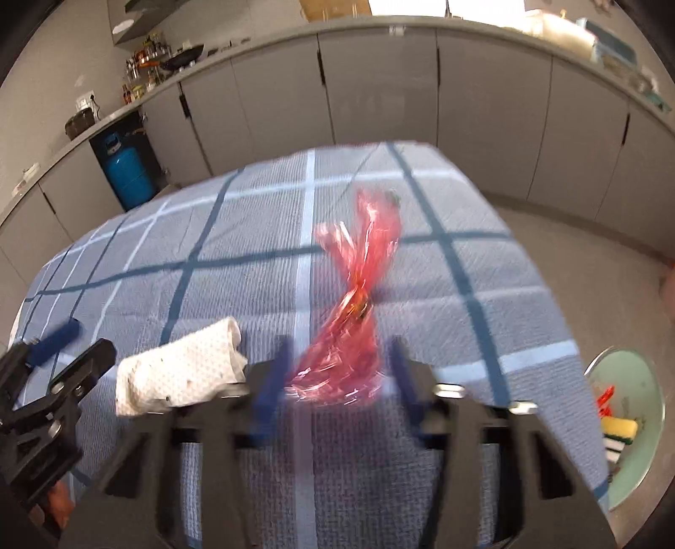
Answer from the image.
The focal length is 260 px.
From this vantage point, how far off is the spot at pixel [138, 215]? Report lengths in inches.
Somewhere near 11.8 in.

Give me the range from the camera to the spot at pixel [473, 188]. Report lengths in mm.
234 mm, roughly.

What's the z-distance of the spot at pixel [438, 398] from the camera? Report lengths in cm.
The spot at pixel [438, 398] sits about 7.3 cm away.

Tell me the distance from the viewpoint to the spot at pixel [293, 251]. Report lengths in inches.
Maybe 7.7 in.

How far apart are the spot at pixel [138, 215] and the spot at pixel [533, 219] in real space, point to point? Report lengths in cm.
That's roughly 131.0 cm.

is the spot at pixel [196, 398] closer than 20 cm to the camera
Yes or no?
yes

